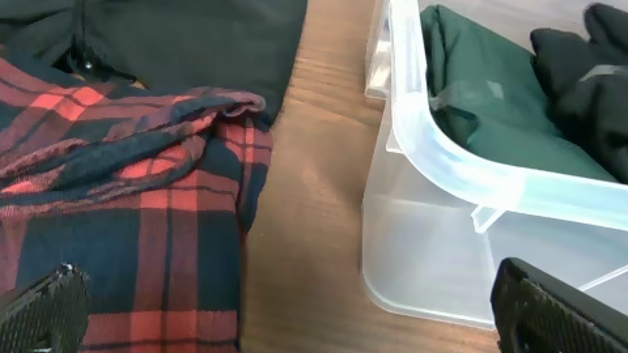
Compared with panning right, does panning the camera left carry less or more chance of the container at pixel (488, 204) blocking the middle of the view?

less

Scanning the photo from its right edge to its left, does the centre come before or after the container at pixel (488, 204)?

after

If this photo were cut into a left photo and a right photo, which one, right or left, would the plaid shirt at pixel (56, 184) mostly be missing from?

right

